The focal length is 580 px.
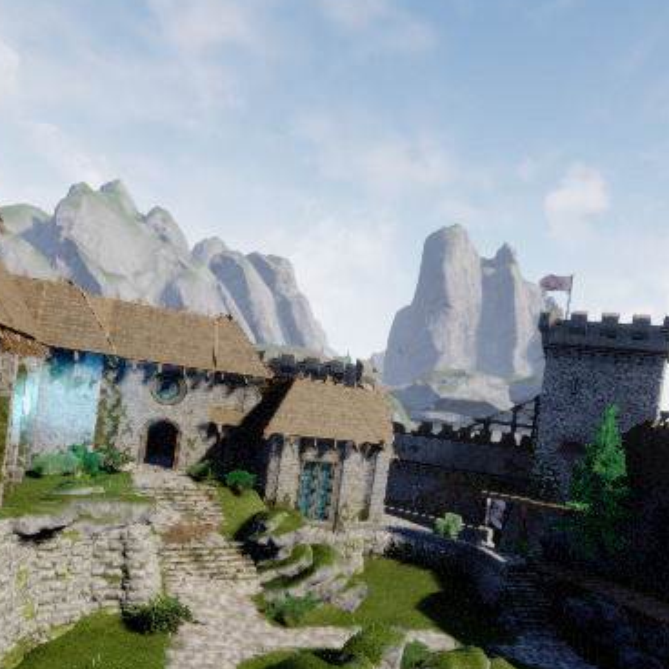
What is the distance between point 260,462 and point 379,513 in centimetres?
935

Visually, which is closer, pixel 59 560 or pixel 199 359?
pixel 59 560

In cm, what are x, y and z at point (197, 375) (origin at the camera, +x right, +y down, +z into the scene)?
(-784, 256, 3359)

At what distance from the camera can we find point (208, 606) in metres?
22.8

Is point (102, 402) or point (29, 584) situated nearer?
point (29, 584)

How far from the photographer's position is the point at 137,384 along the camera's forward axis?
3233cm

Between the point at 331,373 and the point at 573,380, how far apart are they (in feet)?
75.1

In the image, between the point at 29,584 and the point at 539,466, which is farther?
the point at 539,466

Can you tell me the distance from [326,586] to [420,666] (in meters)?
6.00

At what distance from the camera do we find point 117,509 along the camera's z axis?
21.5m

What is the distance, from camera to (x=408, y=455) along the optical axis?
2277 inches

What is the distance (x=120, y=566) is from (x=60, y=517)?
11.0ft

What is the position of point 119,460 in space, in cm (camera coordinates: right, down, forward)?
(-1097, 660, 2940)

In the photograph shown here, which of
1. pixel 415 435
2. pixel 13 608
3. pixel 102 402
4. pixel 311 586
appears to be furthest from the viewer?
pixel 415 435

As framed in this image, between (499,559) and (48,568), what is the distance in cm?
2233

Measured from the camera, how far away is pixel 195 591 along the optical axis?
23.4 m

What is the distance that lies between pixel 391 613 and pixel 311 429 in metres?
10.8

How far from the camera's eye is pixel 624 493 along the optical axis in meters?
32.0

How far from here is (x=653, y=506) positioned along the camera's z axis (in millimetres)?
32192

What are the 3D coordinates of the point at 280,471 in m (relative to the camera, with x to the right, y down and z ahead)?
(-2.99, 7.83, 31.91)

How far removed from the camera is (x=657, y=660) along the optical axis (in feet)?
72.2

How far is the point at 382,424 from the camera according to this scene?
38083 mm

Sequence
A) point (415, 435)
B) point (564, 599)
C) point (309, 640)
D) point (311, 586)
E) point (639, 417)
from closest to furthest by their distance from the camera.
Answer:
point (309, 640) → point (311, 586) → point (564, 599) → point (639, 417) → point (415, 435)
